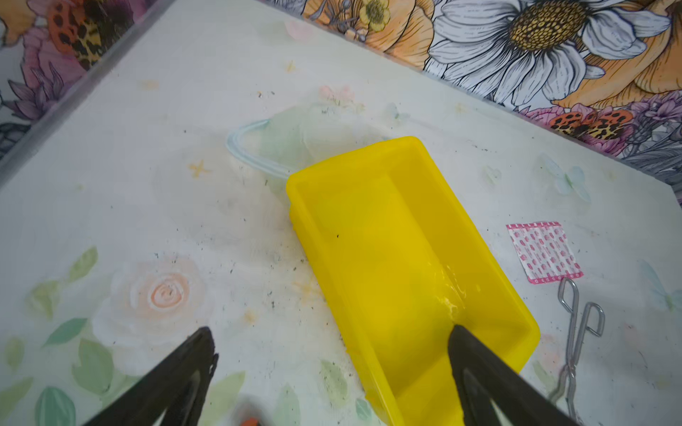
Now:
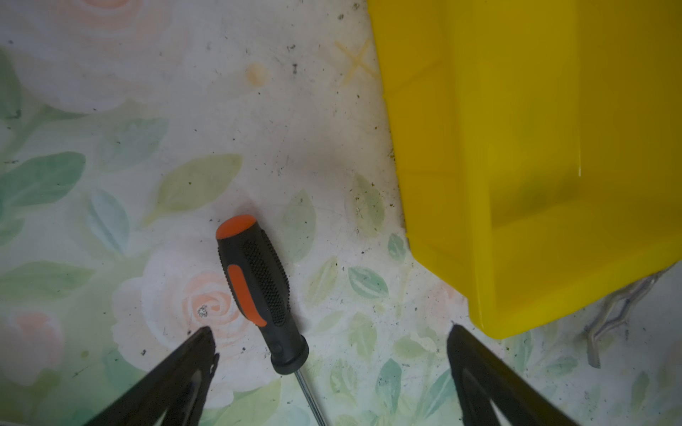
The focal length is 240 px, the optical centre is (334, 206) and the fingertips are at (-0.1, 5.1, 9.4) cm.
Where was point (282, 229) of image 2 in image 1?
[277, 418]
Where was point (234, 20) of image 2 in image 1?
[237, 289]
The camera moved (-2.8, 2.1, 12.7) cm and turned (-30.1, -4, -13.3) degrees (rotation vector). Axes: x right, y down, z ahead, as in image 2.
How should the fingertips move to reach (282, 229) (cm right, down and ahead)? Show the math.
Same point in image 1: (277, 418)
Lens distortion: small, but non-square pixels can throw off triangulation
Estimated depth ≈ 16.1 cm
Right of the camera = (x − centre x) × depth / focal length = (282 − 334) × 16.1 / 240 = -3.5 cm
Down from the camera = (y − centre y) × depth / focal length = (229 − 206) × 16.1 / 240 = 1.5 cm
From the fingertips = (right, down, depth) − fingertips = (-3.5, 1.5, 16.1) − (-0.1, 5.1, 9.4) = (-3.4, -3.6, 6.7) cm
Is that point where the fingertips would close? no
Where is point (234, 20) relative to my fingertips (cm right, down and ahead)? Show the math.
Same point in image 1: (237, 289)
Lens distortion: small, but non-square pixels can throw off triangulation
Estimated depth ≈ 13.9 cm
Right of the camera ≈ -5.8 cm
Down from the camera ≈ -10.1 cm
From the fingertips = (right, down, depth) − fingertips = (-5.8, -10.1, 13.9) − (-0.1, 5.1, 9.4) = (-5.7, -15.2, 4.5) cm
Is that point where the fingertips would close? no
